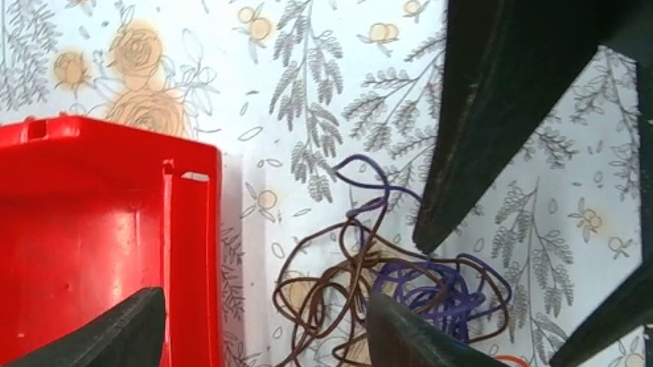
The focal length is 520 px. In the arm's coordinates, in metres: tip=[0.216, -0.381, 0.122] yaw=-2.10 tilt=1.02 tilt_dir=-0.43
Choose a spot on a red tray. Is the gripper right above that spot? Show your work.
Red tray: pixel (5, 235)
Spot straight below the gripper: (303, 307)
Offset right in the picture ~ -0.159 m
Offset up in the picture ~ 0.038 m
Picture right, in the arm's axes = (cos(yaw), sin(yaw)) = (cos(-2.10), sin(-2.10)) = (-0.505, -0.863)
Picture up, in the arm's axes = (-sin(yaw), cos(yaw)) = (0.863, -0.505)
Move = offset right * picture right + offset up * picture up = -0.159 * (-0.505, -0.863) + 0.038 * (0.863, -0.505) = (0.113, 0.118) m
New position = tip + move = (0.216, -0.381) + (0.113, 0.118) = (0.329, -0.263) m
Distance to move = sqrt(0.113**2 + 0.118**2) = 0.163 m
Lined up (within 0.02 m)? 0.163 >= 0.02, so no
